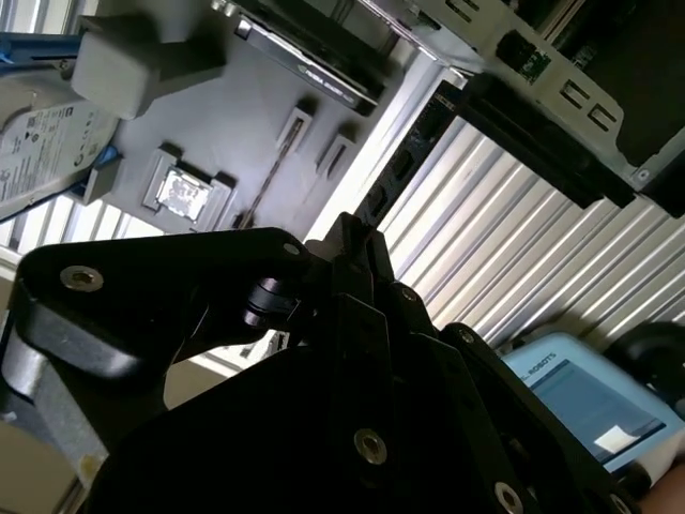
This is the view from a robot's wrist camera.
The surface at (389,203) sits 14.7 centimeters from the camera.
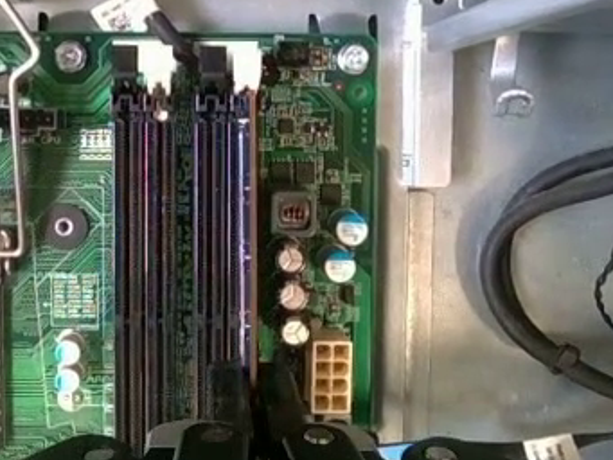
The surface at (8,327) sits 17.7 centimeters from the camera.
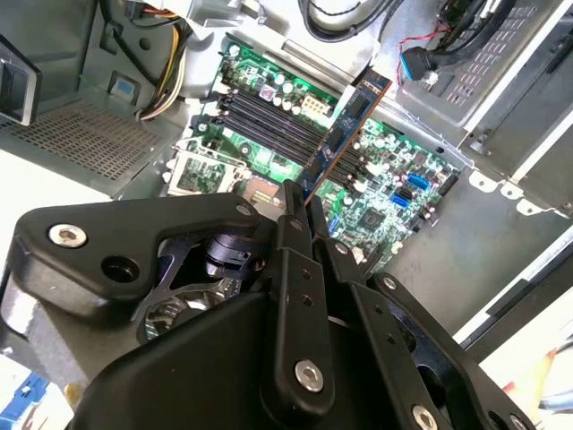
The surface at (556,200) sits 23.2 centimeters from the camera.
